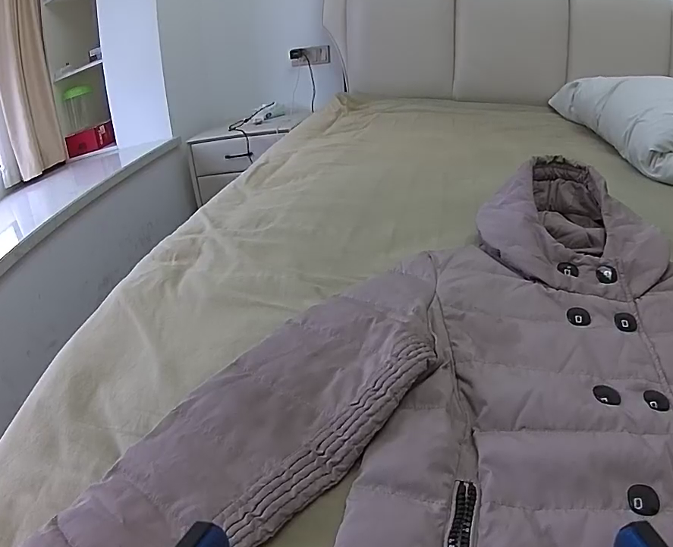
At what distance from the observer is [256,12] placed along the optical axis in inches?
75.29

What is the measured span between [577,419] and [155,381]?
0.387 m

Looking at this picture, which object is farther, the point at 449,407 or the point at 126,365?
the point at 126,365

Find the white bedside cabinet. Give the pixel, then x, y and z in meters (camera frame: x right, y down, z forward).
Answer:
(237, 148), at (-0.416, -0.531, 1.880)

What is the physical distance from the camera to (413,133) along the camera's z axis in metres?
1.261

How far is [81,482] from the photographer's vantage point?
0.311m

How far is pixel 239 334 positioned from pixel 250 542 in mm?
229

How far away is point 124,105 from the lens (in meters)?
1.946

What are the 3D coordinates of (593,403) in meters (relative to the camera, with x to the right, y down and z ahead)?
(0.228, 0.109, 0.358)

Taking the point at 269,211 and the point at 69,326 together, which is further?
the point at 69,326

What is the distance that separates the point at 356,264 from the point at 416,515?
0.364 m

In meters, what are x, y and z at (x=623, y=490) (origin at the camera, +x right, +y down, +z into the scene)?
(0.216, 0.157, 0.276)

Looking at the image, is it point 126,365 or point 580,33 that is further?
point 580,33

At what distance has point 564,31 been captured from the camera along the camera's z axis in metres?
1.501

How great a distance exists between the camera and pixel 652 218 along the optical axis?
733 millimetres

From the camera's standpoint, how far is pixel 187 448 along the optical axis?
13.46 inches

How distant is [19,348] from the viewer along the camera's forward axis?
3.680 ft

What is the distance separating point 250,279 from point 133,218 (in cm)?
129.8
